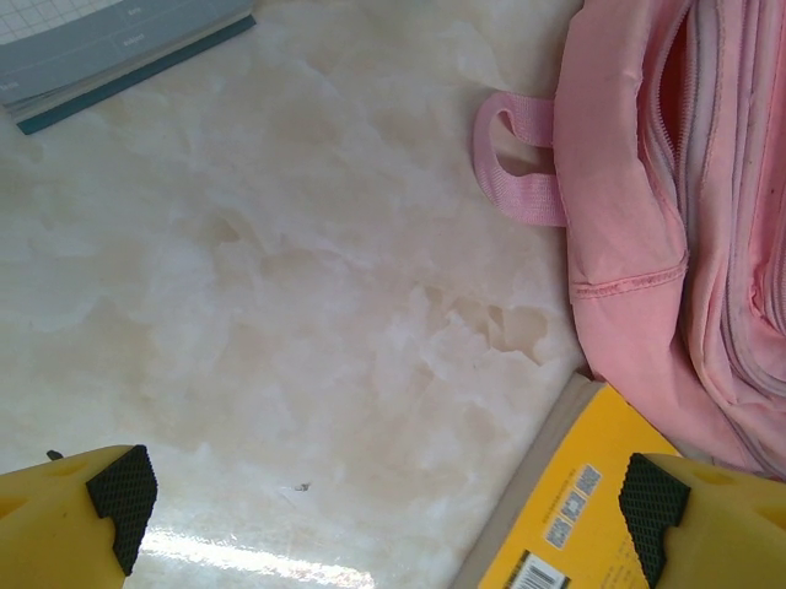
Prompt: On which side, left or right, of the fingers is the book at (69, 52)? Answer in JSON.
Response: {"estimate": "left"}

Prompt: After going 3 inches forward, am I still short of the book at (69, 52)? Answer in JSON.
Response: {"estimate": true}

